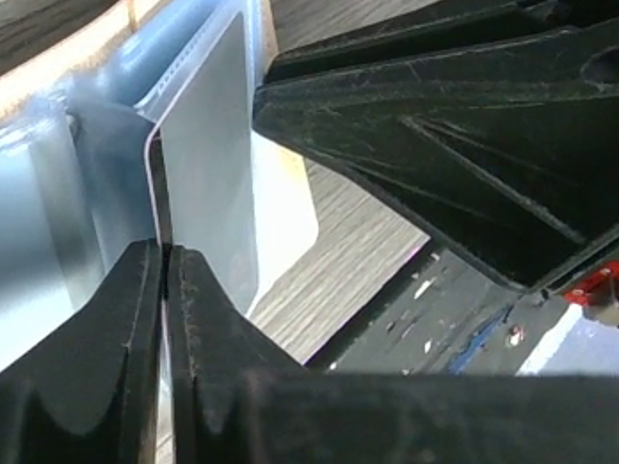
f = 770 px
The straight-line distance between the surface at (571, 57) and the surface at (571, 388) is 13 centimetres.
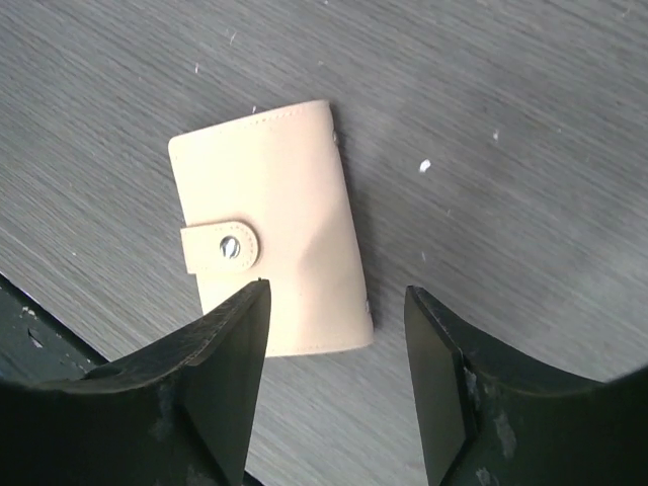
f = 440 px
The straight-line distance between the surface at (520, 85) and the surface at (546, 275) is 7 centimetres.
